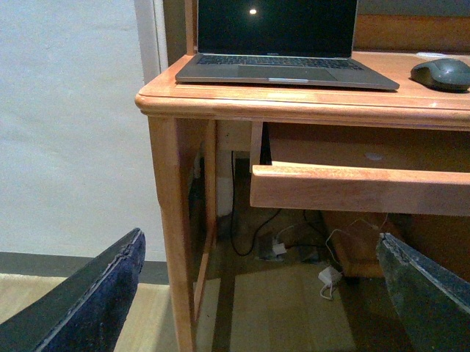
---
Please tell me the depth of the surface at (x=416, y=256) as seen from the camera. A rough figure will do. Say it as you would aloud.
Eight centimetres.
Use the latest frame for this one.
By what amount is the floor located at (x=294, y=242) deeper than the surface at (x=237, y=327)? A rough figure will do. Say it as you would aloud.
Thirty centimetres.
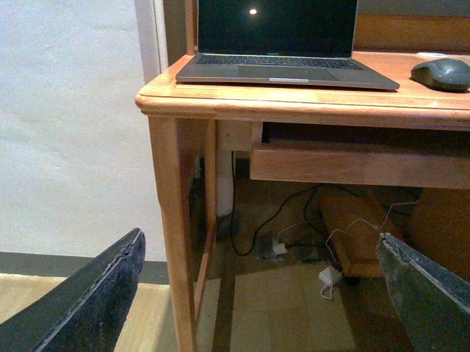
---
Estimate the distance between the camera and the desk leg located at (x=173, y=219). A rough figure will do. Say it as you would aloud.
Forty-six centimetres.
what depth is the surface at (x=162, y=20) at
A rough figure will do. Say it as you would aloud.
Fifty-seven centimetres.
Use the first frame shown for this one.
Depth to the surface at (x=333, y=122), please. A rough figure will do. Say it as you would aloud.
Thirty-four centimetres.
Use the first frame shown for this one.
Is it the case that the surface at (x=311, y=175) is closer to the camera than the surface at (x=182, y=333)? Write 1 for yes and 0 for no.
1
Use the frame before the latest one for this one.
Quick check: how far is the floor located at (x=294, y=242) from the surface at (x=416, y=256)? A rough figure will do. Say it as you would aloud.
One hundred eleven centimetres.
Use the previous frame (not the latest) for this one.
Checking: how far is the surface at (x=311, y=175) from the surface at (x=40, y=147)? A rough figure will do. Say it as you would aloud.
Sixty-eight centimetres.
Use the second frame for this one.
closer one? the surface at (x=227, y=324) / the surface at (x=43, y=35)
The surface at (x=43, y=35).
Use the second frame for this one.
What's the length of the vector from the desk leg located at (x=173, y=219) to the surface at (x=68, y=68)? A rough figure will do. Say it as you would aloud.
Forty-two centimetres.
